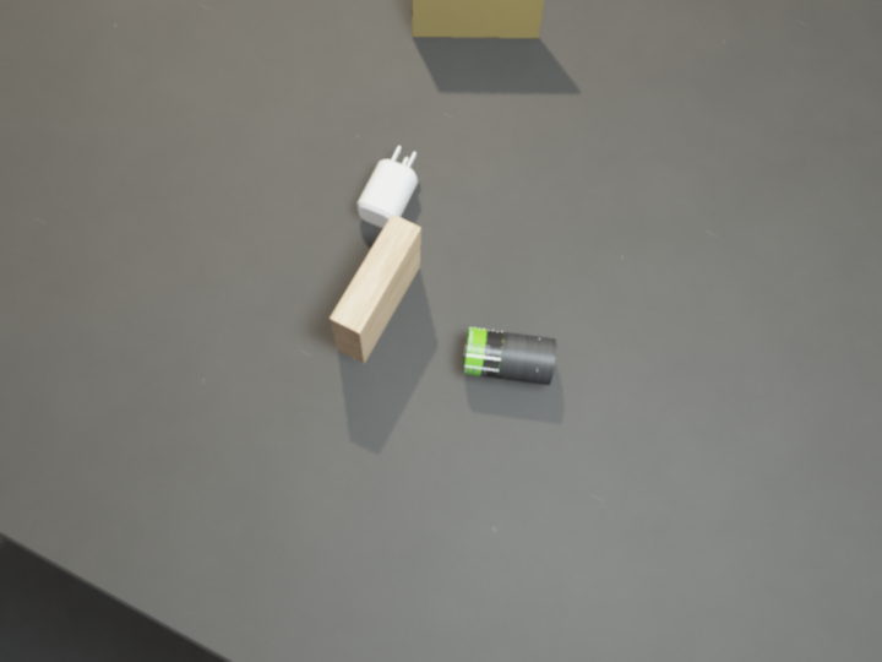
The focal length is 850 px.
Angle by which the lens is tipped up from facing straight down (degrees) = 21
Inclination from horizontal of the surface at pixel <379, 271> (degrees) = 0
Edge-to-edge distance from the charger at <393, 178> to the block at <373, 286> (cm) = 1.8
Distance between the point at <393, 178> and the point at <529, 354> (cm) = 16.9
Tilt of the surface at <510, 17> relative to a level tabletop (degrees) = 73
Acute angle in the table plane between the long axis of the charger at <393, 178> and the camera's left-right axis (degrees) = 67
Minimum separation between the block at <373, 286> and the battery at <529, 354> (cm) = 5.7
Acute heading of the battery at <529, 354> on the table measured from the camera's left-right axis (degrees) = 7
